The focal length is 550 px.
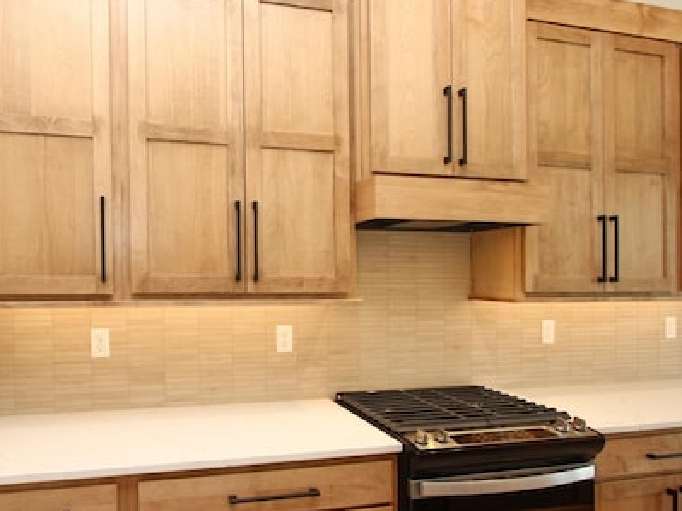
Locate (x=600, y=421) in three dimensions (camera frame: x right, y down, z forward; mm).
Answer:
(974, 631, 2144)

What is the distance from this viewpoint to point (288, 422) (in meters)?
1.95

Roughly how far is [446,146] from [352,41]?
516 millimetres

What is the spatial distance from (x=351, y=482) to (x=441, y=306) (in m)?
1.07

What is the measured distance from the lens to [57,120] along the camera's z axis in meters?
1.68

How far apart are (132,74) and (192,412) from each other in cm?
125

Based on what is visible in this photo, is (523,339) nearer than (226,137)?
No

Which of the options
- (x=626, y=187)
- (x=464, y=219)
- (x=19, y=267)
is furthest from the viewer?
(x=626, y=187)

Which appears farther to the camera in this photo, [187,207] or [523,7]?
[523,7]

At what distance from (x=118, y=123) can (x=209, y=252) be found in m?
0.51

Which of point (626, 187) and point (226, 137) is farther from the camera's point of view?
point (626, 187)

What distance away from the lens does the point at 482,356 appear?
2.62 m

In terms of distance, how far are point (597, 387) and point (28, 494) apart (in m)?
2.50

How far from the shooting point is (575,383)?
2.78 metres

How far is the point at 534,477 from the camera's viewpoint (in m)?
1.85

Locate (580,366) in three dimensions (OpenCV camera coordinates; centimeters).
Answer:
(117, 55, 280)

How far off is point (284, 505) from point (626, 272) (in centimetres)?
178

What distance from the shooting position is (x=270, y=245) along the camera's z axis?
1.92 m

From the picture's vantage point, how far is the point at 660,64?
257 centimetres

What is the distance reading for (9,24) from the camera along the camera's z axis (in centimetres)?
165

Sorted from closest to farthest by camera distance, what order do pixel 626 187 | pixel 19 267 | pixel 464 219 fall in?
pixel 19 267 → pixel 464 219 → pixel 626 187

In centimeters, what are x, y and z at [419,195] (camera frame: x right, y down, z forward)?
(27, -21, 199)

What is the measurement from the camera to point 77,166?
1.71 metres
